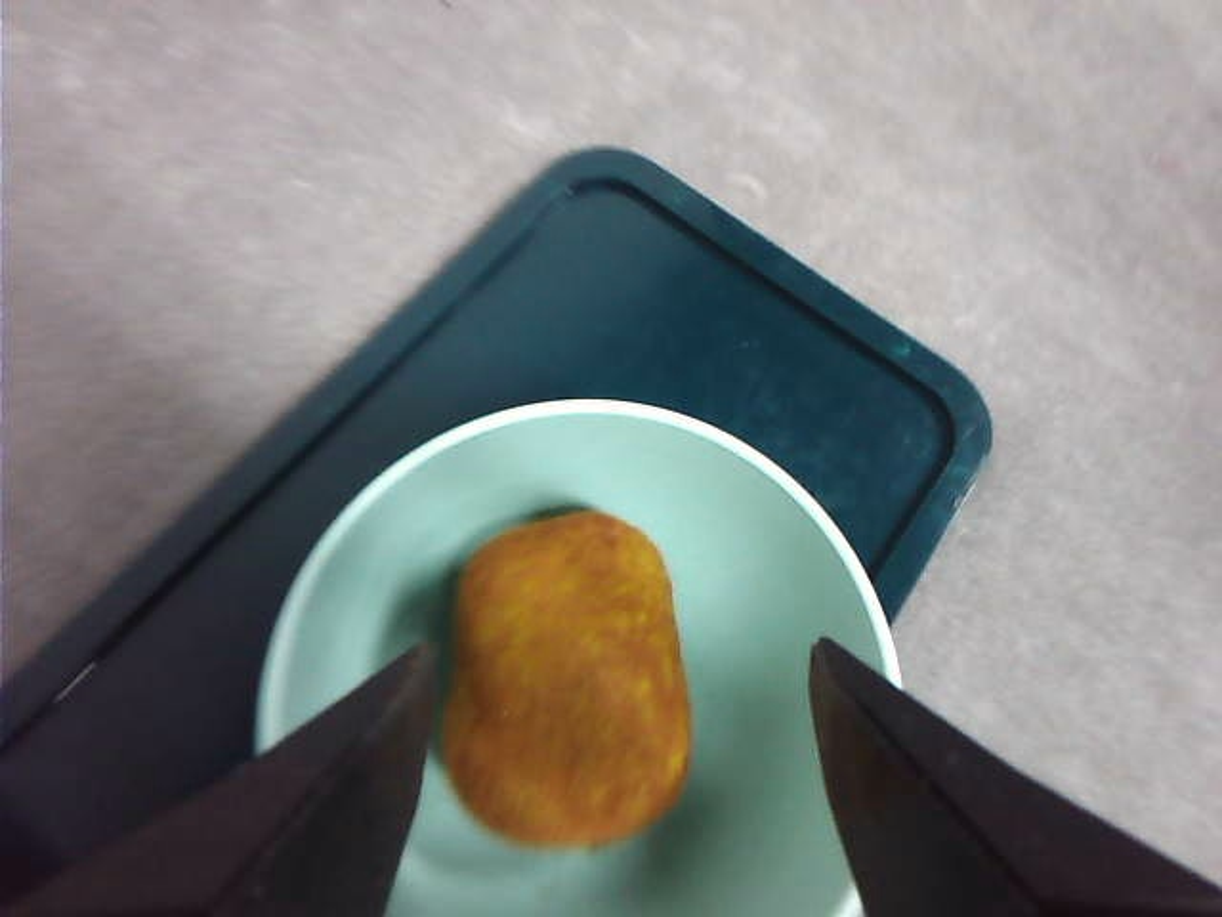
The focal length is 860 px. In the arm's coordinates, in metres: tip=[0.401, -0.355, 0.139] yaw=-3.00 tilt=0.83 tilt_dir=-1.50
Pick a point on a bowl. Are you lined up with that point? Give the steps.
Bowl: pixel (770, 581)
Where the gripper would land if it went straight down: (611, 733)
Gap right in the image: about 0.037 m
Gap up in the image: about 0.036 m
Image right, in the arm's axes = (cos(yaw), sin(yaw)) = (cos(-3.00), sin(-3.00)) = (-0.990, -0.141)
Image up, in the arm's axes = (-sin(yaw), cos(yaw)) = (0.141, -0.990)
Move = gap right * image right + gap up * image up = 0.037 * (-0.990, -0.141) + 0.036 * (0.141, -0.990) = (-0.032, -0.041) m
New position = tip + move = (0.401, -0.355) + (-0.032, -0.041) = (0.369, -0.396) m
Length of the move = sqrt((-0.032)^2 + (-0.041)^2) = 0.052 m
Lined up (within 0.02 m)? 0.052 >= 0.02, so no
